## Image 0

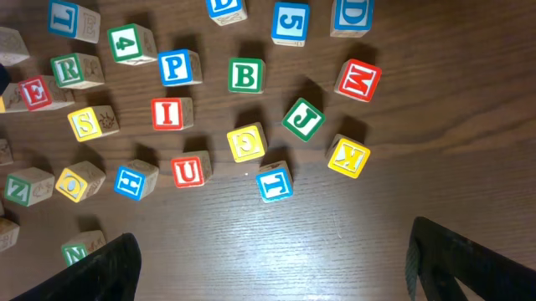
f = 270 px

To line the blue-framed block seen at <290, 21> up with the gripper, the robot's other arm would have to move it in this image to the left.
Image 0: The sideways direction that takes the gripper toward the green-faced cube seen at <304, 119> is right.
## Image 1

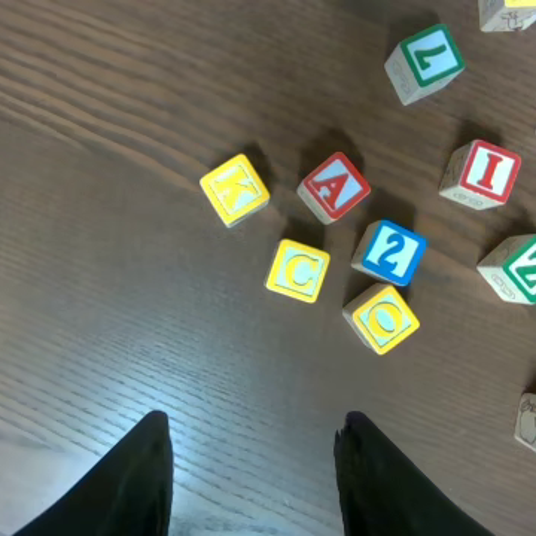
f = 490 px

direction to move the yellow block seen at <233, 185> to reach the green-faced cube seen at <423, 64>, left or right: right
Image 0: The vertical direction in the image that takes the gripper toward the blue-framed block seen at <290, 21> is up.
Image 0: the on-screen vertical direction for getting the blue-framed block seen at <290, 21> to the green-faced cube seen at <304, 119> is down
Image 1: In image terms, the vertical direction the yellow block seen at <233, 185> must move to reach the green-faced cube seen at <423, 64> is up.
